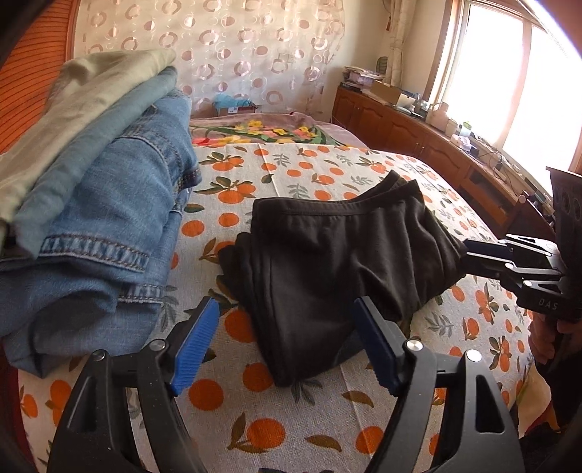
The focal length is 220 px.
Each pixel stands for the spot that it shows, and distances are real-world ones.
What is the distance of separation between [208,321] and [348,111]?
87.82 inches

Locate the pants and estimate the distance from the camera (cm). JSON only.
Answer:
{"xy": [338, 262], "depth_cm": 15.5}

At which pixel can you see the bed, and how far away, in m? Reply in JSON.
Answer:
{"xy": [320, 418], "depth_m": 0.106}

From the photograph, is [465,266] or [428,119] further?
[428,119]

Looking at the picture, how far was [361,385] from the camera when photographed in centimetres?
12.2

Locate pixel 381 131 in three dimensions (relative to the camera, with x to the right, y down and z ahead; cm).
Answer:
(76.6, -91.2, 153.3)

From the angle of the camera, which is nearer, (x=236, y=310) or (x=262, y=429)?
(x=262, y=429)

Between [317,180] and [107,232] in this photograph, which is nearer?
[107,232]

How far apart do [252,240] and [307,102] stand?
84.66 inches

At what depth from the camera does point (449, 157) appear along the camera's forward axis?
3.508 feet

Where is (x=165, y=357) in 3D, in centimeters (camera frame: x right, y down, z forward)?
(-4.4, 4.1, 6.6)

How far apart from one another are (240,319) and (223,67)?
79.14 inches

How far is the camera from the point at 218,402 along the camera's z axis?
0.341 ft

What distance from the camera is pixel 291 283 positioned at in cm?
14.9

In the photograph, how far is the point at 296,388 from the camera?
0.118m

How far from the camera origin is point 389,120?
4.679 feet

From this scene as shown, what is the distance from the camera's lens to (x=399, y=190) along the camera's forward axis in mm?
197

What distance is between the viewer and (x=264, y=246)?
0.532 feet

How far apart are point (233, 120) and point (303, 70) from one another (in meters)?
1.094
